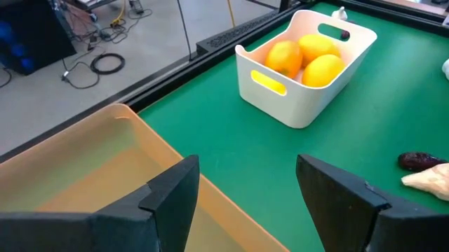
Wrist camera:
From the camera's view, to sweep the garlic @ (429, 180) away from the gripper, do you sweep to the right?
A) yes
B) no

A)

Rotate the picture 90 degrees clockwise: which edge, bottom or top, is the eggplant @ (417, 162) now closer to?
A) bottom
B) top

A)

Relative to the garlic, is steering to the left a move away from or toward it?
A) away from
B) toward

A)

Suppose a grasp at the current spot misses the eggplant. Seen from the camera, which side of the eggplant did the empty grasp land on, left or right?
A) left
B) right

A)

